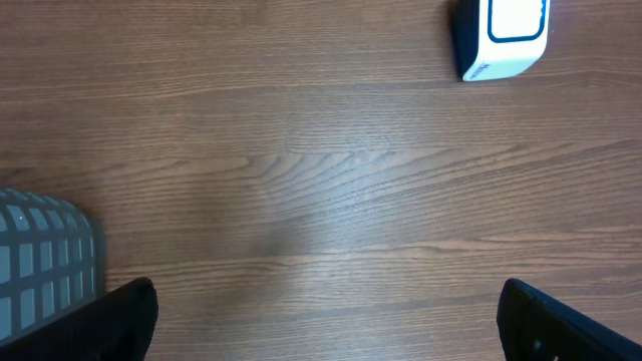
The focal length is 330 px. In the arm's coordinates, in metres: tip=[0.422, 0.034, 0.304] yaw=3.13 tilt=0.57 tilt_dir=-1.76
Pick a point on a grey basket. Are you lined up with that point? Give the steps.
Grey basket: pixel (52, 254)
Spot straight below the gripper: (293, 235)
Gap right in the picture ≈ -0.212 m
Gap up in the picture ≈ -0.010 m
Picture right, in the arm's axes = (cos(yaw), sin(yaw)) = (cos(3.13), sin(3.13)) = (-1.000, 0.012)
Picture up, in the arm's axes = (-sin(yaw), cos(yaw)) = (-0.012, -1.000)
Move = gap right × picture right + gap up × picture up = -0.212 × (-1.000, 0.012) + (-0.010) × (-0.012, -1.000) = (0.212, 0.007) m
Goal = tip + move = (0.422, 0.034) + (0.212, 0.007) = (0.634, 0.041) m
Distance to move = √(0.212² + 0.007²) = 0.212 m
Lined up (within 0.02 m)? 0.212 ≥ 0.02, so no
